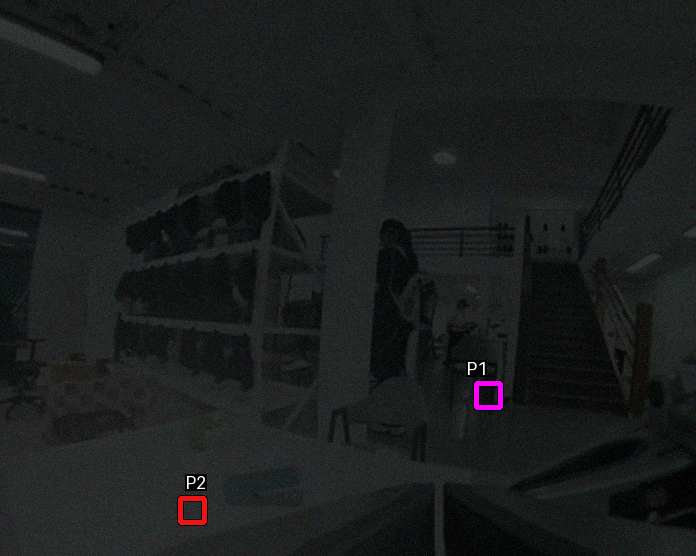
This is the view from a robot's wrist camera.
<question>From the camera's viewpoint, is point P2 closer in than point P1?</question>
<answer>yep</answer>
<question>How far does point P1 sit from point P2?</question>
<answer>319cm</answer>
